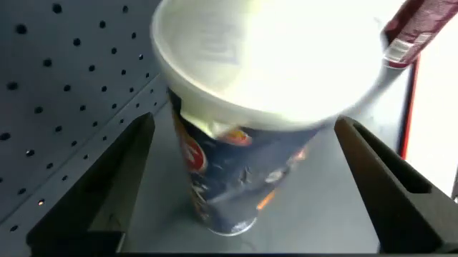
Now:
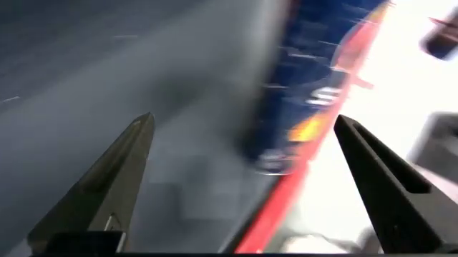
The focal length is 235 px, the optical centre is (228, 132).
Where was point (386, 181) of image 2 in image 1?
on the gripper
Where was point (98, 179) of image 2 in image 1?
on the gripper
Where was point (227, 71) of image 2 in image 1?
hidden
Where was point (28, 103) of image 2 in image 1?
out of view
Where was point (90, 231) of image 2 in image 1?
on the gripper
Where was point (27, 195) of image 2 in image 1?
out of view
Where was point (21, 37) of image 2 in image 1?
out of view
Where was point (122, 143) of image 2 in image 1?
on the gripper
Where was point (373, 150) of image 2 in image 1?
on the gripper
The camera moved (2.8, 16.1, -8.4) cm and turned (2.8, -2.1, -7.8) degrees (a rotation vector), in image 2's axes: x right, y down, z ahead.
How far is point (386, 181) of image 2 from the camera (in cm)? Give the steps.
Same point in image 1: it moves with the camera, so can't triangulate
Estimated depth ≈ 8.7 cm
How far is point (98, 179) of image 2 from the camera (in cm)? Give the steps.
Same point in image 1: it moves with the camera, so can't triangulate
Estimated depth ≈ 8.2 cm
